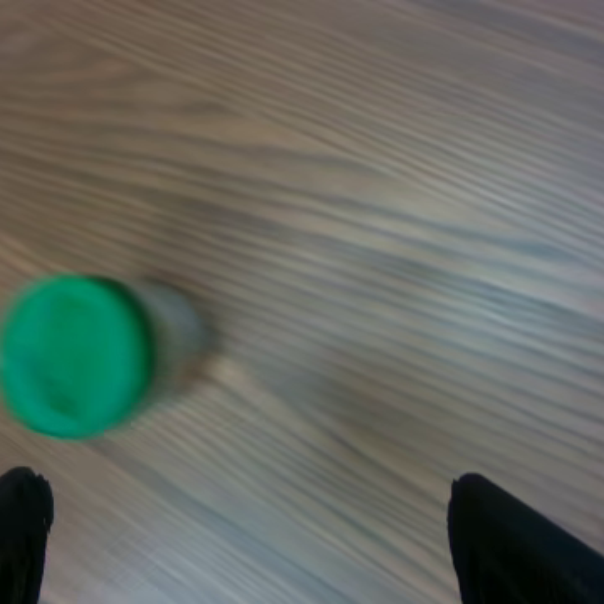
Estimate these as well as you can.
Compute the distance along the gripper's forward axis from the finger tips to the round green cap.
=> around 4.4 inches
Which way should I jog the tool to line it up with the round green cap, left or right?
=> left
